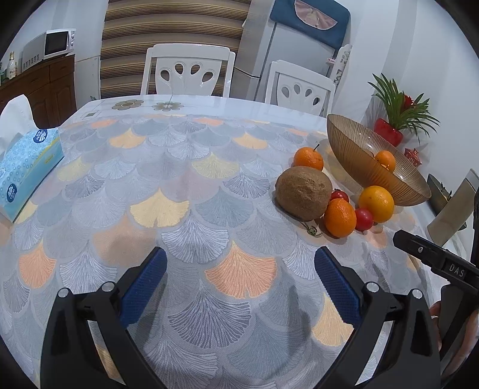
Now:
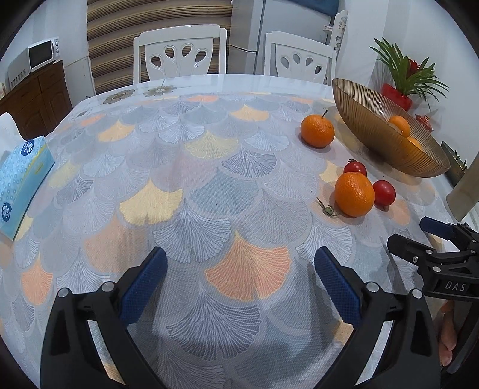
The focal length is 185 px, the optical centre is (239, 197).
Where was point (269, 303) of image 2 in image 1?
[258, 302]
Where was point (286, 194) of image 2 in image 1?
[276, 214]
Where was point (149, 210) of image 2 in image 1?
[158, 215]
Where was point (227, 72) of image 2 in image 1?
[230, 95]
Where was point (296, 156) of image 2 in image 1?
hidden
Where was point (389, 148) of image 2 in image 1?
[371, 181]
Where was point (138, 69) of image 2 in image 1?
[147, 80]
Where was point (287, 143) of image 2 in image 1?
[280, 171]
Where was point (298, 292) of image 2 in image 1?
[283, 294]
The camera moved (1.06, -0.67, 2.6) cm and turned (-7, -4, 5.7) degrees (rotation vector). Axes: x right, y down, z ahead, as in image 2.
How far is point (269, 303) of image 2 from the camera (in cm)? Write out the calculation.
Same point in image 1: (258, 302)
Lens distortion: too large to triangulate
Depth by eye: about 10.1 cm
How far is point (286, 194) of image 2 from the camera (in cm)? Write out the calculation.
Same point in image 1: (276, 214)
Lens distortion: small
Corrected for the turn = (276, 214) rotated by (7, 4, -5.7) degrees = (290, 187)
Disparity in y = 187 - 194 = -7 px, too small to triangulate
Depth by eye: about 15.9 cm
